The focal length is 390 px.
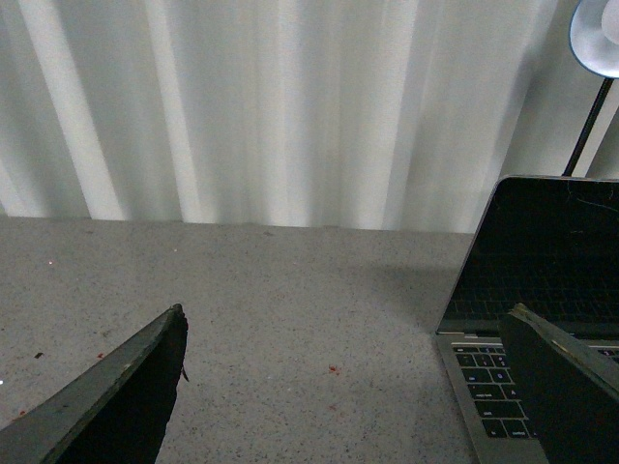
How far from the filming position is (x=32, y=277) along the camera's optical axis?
1.650ft

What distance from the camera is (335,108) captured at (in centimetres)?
54.8

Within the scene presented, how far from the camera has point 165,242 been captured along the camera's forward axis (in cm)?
59.1

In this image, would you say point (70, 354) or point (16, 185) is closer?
point (70, 354)

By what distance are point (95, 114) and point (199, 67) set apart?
0.172 metres

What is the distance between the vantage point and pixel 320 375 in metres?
0.390

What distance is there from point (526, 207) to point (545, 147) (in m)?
0.335

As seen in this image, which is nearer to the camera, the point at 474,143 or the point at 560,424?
the point at 560,424

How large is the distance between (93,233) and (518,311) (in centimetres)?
64.2

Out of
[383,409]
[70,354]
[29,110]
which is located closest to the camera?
[383,409]

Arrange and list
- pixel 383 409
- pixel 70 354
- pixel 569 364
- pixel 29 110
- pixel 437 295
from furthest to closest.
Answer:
pixel 29 110 → pixel 437 295 → pixel 70 354 → pixel 383 409 → pixel 569 364

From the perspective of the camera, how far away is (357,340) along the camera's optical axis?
0.433 meters

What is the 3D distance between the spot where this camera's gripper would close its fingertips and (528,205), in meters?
0.278

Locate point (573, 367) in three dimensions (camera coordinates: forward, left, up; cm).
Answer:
(7.6, -5.3, -2.6)

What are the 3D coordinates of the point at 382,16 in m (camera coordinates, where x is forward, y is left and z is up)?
(0.474, -0.091, 0.274)

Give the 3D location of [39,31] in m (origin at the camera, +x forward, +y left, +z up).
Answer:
(0.488, 0.344, 0.264)

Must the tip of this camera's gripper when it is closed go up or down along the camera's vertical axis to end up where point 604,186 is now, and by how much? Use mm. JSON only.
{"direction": "up", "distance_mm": 62}

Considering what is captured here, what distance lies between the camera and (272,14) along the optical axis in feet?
1.543

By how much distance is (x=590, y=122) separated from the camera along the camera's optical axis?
0.482m

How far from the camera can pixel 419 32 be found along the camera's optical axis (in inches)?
18.80

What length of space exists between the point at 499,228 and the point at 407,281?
0.209 m

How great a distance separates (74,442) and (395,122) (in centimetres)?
53.9

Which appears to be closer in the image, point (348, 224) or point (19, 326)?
point (19, 326)

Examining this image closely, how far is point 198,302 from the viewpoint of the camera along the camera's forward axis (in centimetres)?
47.6

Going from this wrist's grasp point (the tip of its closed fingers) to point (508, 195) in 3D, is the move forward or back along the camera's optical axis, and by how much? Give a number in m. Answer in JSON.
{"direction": "forward", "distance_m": 0.208}

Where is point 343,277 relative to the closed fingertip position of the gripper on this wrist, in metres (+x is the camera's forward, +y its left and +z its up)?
(0.429, -0.039, -0.033)

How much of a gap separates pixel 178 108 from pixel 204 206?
156 millimetres
